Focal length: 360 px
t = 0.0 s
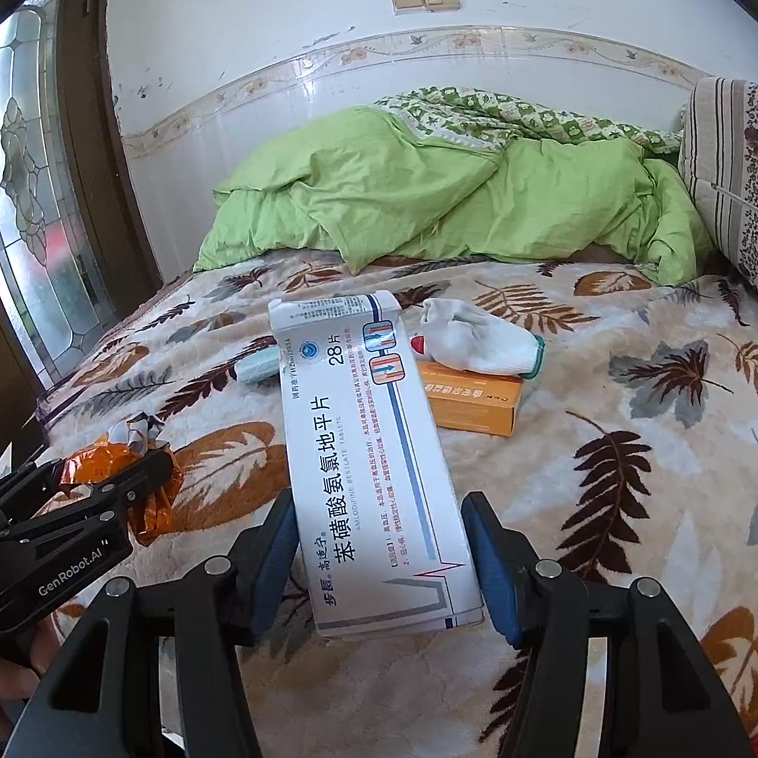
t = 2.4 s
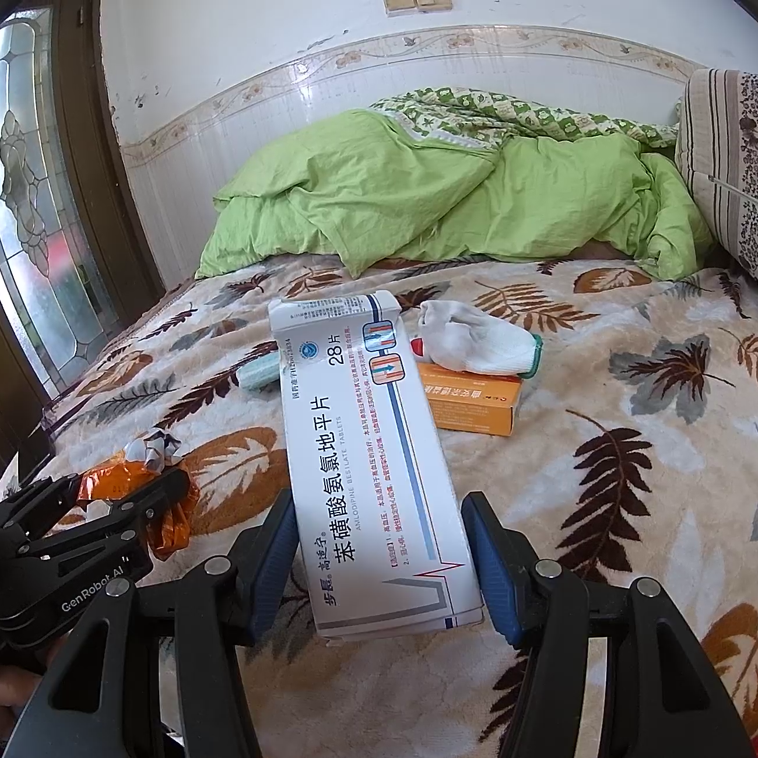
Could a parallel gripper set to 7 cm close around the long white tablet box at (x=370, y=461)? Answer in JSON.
{"value": true}
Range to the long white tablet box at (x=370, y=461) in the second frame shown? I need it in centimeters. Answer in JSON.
{"value_cm": 11.2}
